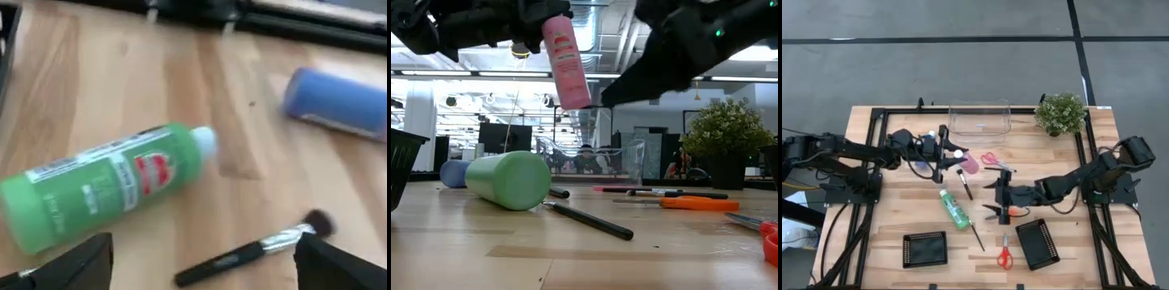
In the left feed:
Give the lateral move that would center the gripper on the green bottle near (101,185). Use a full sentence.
Centering the tool tip on the green bottle near (101,185) calls for a sideways translation of 5.3 cm to the left.
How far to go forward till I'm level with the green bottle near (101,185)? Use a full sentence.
Looking down the gripper's axis, the fingertips are behind the green bottle near (101,185) by 10.4 cm.
